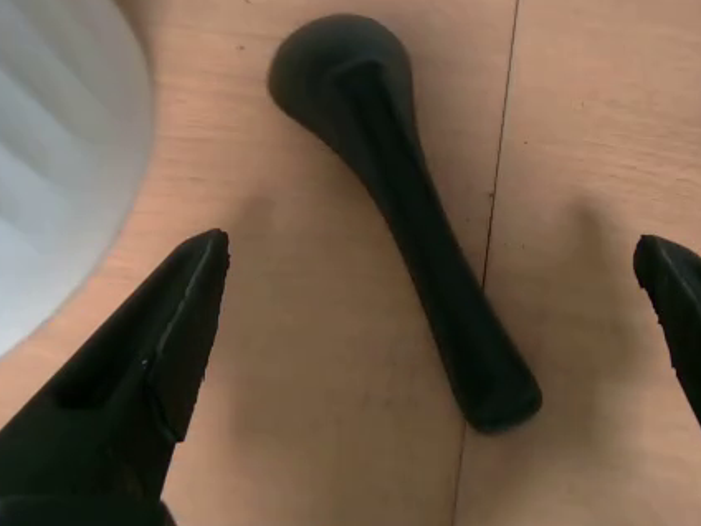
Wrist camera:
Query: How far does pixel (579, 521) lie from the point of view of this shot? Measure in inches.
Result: roughly 5.5 in
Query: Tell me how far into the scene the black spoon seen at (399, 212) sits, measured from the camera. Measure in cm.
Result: roughly 15.5 cm
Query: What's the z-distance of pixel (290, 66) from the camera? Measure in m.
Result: roughly 0.168 m
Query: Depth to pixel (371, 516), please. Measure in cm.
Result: roughly 14.4 cm
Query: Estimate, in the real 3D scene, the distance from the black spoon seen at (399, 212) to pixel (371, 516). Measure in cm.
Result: roughly 8.3 cm
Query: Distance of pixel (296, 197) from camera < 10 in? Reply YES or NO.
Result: YES
